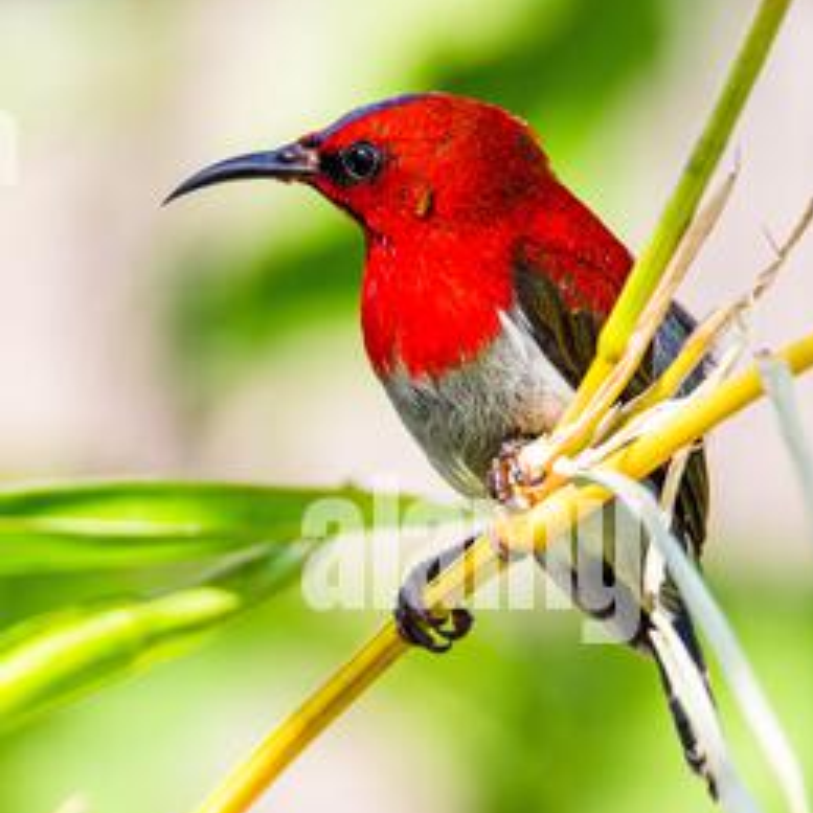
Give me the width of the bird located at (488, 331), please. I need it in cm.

3.6 cm.

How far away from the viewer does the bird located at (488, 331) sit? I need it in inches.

16.7 in.

